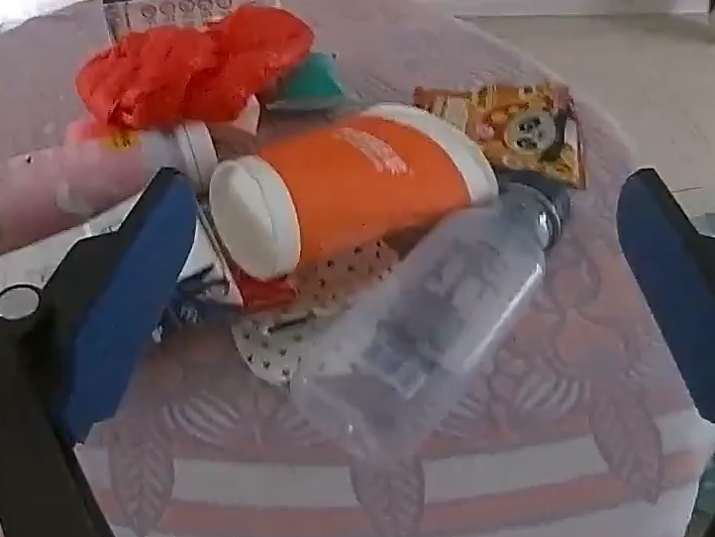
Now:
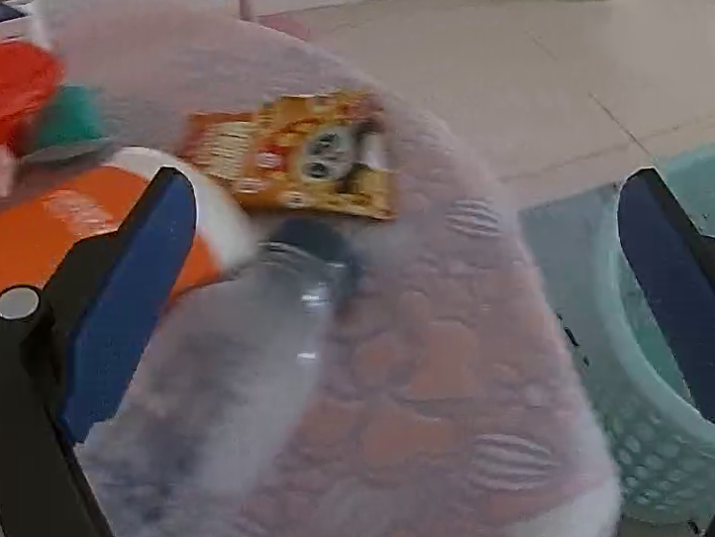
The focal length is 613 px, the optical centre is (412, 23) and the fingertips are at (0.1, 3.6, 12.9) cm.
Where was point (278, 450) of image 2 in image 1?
[495, 344]
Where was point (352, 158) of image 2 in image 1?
[554, 136]
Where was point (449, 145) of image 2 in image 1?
[621, 138]
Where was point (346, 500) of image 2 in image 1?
[541, 386]
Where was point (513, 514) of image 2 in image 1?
[659, 409]
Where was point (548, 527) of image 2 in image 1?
[682, 422]
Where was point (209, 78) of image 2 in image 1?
[424, 60]
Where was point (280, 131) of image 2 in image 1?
[494, 110]
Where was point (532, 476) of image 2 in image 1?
[673, 382]
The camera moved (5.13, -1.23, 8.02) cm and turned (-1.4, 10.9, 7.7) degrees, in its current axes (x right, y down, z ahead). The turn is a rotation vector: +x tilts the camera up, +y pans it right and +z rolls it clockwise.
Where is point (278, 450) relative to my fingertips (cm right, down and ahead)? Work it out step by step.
Match in image 1: (495, 344)
Lens distortion: too large to triangulate
Depth ≈ 16.3 cm
Right of the camera ≈ -4.4 cm
Down from the camera ≈ 14.2 cm
From the fingertips = (right, down, depth) − fingertips = (-4.4, 14.2, 16.3) − (0.1, 3.6, 12.9) = (-4.5, 10.6, 3.4) cm
Between the fingers? no
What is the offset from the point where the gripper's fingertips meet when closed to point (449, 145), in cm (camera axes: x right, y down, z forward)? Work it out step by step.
Match in image 1: (621, 138)
Lens distortion: too large to triangulate
Depth ≈ 30.8 cm
Right of the camera = (x − centre x) × depth / focal length = (449 − 412) × 30.8 / 613 = 1.9 cm
Down from the camera = (y − centre y) × depth / focal length = (145 − 23) × 30.8 / 613 = 6.1 cm
From the fingertips = (right, down, depth) − fingertips = (1.9, 6.1, 30.8) − (0.1, 3.6, 12.9) = (1.8, 2.5, 17.9) cm
Between the fingers? no
